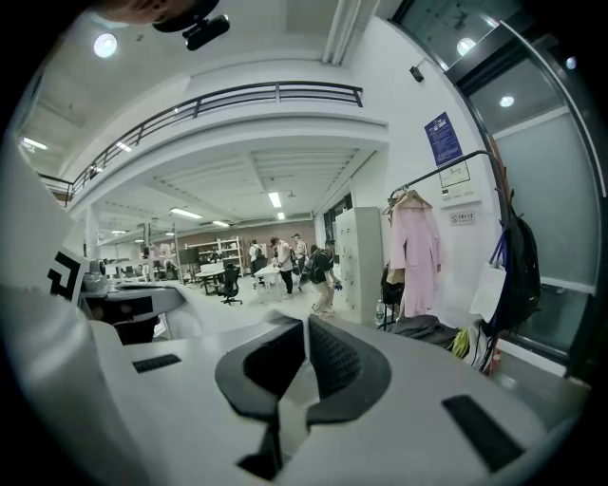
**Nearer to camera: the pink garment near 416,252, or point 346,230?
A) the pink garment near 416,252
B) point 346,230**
A

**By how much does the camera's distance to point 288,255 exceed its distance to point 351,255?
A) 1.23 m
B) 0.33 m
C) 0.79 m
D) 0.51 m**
A

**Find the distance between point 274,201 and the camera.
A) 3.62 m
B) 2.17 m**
A

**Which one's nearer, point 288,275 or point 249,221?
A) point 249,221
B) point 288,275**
B

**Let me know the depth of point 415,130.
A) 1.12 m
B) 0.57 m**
A

